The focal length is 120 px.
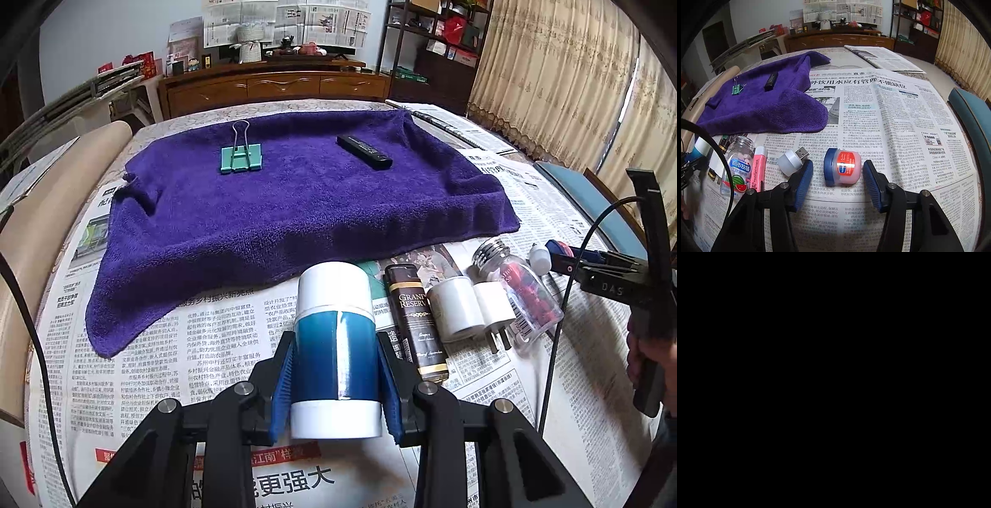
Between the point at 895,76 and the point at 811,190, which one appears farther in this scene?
the point at 895,76

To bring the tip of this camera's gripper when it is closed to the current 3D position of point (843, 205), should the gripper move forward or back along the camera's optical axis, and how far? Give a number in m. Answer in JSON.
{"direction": "back", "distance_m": 0.029}

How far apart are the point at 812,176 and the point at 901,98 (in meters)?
0.193

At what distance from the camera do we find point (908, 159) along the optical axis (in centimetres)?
12.1

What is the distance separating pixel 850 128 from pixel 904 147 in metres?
0.074

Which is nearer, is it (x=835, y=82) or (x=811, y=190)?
(x=811, y=190)

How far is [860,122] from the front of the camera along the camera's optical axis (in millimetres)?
160

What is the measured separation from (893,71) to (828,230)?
0.328 m

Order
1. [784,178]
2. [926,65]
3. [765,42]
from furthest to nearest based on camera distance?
[926,65] > [765,42] > [784,178]

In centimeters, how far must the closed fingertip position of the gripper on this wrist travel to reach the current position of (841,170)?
2.6

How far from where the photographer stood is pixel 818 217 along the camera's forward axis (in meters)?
0.094

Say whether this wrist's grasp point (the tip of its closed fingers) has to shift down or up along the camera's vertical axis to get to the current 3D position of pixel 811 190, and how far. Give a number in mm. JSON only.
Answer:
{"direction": "down", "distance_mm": 23}

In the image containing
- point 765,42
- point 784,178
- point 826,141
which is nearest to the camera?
point 784,178

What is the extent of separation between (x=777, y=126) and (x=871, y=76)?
0.668 ft

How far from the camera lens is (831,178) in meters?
0.103

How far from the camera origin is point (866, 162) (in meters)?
0.109

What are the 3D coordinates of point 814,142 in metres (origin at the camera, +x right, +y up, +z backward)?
(-0.029, -0.012, -0.144)

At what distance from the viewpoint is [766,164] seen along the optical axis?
12.6 cm

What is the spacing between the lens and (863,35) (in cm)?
138.5

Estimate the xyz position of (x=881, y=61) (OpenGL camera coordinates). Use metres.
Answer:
(0.127, 0.208, -0.289)

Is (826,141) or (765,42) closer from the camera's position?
(826,141)

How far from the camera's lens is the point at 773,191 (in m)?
0.067

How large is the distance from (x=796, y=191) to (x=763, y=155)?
0.274ft

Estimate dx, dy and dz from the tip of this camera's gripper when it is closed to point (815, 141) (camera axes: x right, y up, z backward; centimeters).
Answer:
(-2.8, 2.5, -1.5)

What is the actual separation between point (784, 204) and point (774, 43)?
2.244 metres

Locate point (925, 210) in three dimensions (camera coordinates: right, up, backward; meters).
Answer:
(0.053, -0.048, -0.046)

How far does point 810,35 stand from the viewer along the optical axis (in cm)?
140.4
